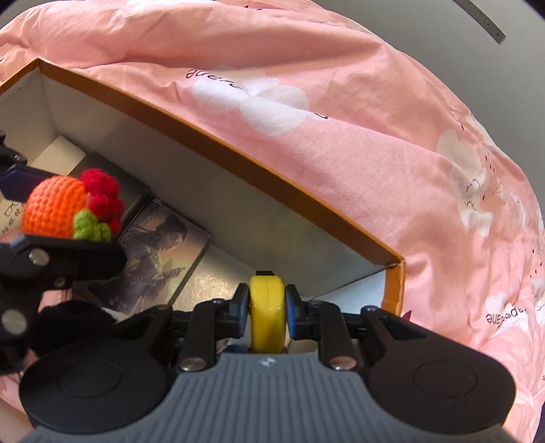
Need to know if pixel (157, 151) is further from the camera than the picture card @ (160, 252). no
Is the yellow wheel @ (266, 308) less than 0.06m from the camera? no
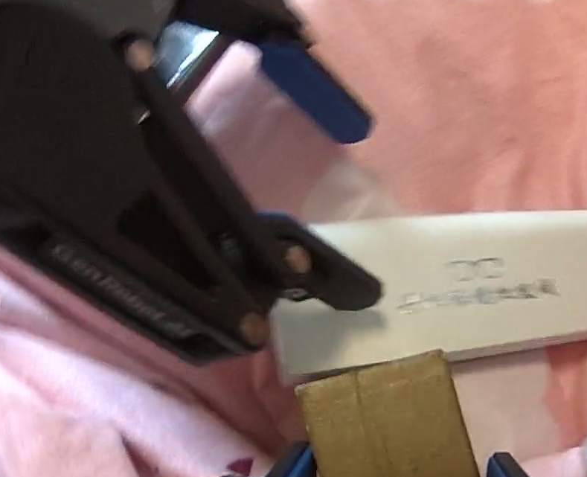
Need to know if the small gold box @ (389, 467) is further from the camera than pixel (533, 116). no
Is pixel (329, 382) less than 0.2m from the camera? yes
